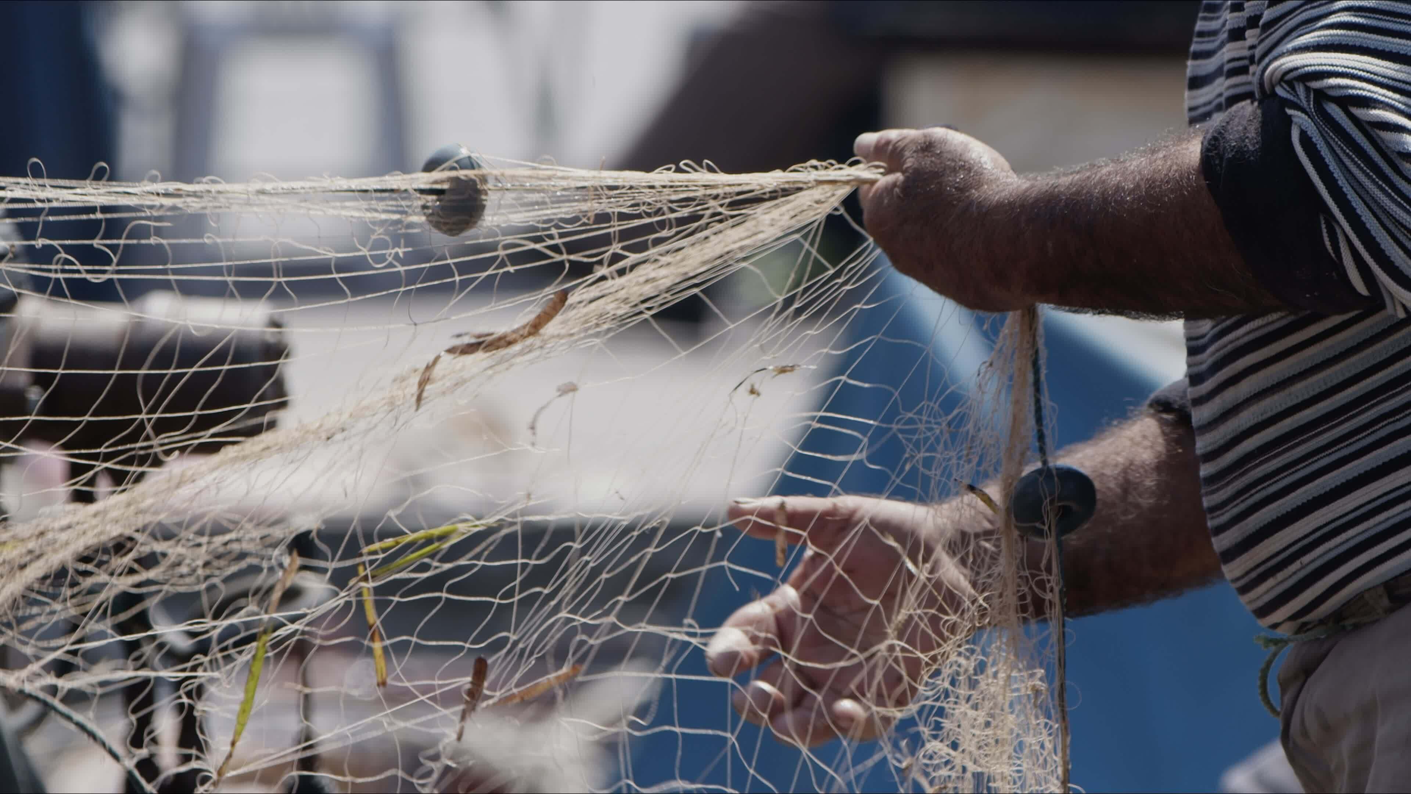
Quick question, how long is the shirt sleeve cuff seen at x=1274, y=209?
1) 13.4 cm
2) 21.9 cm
1
